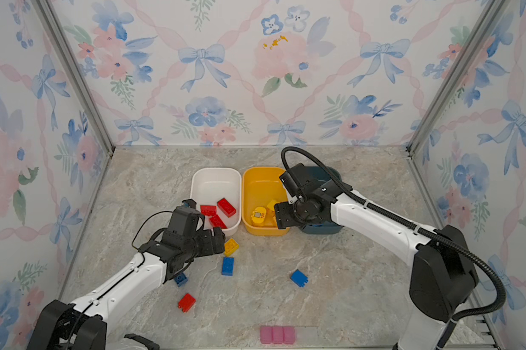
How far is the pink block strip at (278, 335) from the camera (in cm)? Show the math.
Real span: about 9.1 cm
Edge pixels: (260, 335), (295, 335)
Apparent span = 295 - 260 = 35 px
Focal length: about 320 px
Depth = focal length * real span / apparent span = 320 * 9.1 / 35 = 83.2 cm
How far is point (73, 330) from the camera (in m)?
0.422
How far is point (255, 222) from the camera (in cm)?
99.6
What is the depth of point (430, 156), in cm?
118.9
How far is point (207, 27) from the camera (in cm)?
91.5
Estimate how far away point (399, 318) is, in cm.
83.6
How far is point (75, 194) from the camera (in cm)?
106.3
